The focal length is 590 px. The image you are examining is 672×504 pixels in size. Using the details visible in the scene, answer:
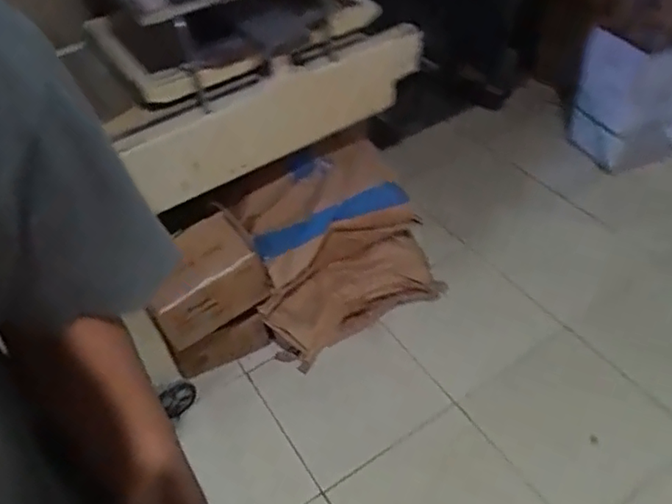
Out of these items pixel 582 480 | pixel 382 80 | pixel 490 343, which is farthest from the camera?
pixel 490 343

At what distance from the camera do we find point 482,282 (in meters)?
1.883

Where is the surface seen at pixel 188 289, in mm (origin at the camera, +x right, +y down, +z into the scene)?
(-320, 81, 1282)

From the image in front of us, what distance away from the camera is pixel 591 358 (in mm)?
1616

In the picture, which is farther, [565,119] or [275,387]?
[565,119]

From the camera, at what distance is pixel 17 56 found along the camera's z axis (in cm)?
23.2

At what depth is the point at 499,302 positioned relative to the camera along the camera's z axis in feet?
6.046

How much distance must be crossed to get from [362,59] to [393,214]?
0.439 meters

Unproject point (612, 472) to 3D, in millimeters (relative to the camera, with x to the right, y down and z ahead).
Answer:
(659, 528, 1409)

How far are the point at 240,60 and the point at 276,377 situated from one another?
0.850m

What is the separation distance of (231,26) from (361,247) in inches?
26.44

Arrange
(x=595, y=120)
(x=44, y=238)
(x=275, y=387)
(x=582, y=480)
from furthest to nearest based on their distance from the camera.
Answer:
(x=595, y=120) → (x=275, y=387) → (x=582, y=480) → (x=44, y=238)

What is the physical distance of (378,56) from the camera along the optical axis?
127.9cm

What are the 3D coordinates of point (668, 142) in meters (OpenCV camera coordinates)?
(1.215, -0.399, 2.156)

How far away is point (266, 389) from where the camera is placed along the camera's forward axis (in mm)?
1607

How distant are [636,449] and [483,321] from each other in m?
0.559

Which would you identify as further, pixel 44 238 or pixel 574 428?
pixel 574 428

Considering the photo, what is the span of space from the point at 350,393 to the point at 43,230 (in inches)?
53.10

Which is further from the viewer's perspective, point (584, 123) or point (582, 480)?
point (584, 123)

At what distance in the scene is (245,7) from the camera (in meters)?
1.193

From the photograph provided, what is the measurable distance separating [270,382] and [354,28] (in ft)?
3.073

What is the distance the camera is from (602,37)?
201.5cm

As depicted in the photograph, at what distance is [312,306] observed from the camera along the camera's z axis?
1.680 m
